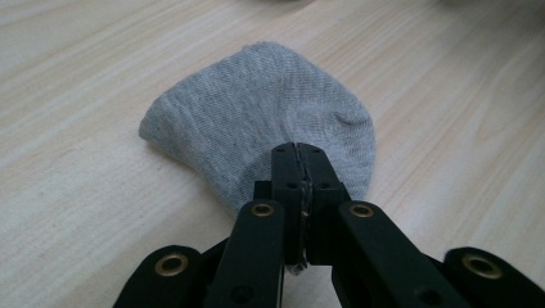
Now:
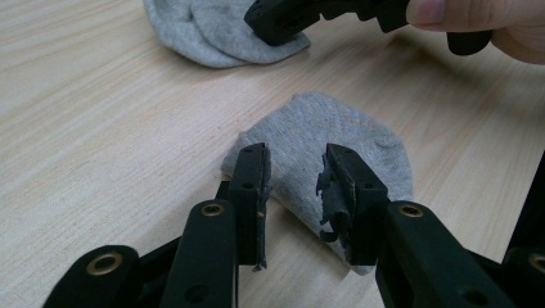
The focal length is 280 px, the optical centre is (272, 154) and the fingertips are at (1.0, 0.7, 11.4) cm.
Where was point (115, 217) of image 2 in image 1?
[102, 219]
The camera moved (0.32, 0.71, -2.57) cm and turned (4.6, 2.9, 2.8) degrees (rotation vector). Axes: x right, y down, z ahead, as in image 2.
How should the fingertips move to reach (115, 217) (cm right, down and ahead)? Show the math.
Same point in image 1: (102, 219)
Lens distortion: small
With the camera's turn undone = (102, 219) rotated by (-4.6, -2.9, -2.8) degrees = (82, 255)
Shift in y = 255 − 217 = 38 px
Pixels from centre = 255 − 154 = 101 px
Depth = (focal length × move down − pixels from centre × move ahead) ÷ shift = (280 × 0.71 − 101 × (-2.57)) ÷ 38 = (198.8 − (-259.57)) ÷ 38 = 458.37 ÷ 38 = 12.1 cm
Right of the camera = (x − centre x) × depth ÷ focal length = (115 − 272) × 12.1 ÷ 280 = -6.8 cm
Down from the camera = (y − centre y) × depth ÷ focal length = (217 − 154) × 12.1 ÷ 280 = 2.7 cm
From the fingertips = (right, down, depth) − fingertips = (-6.8, 2.7, 12.1) − (1.0, 0.7, 11.4) = (-7.8, 2.0, 0.7) cm
Between the fingers? no
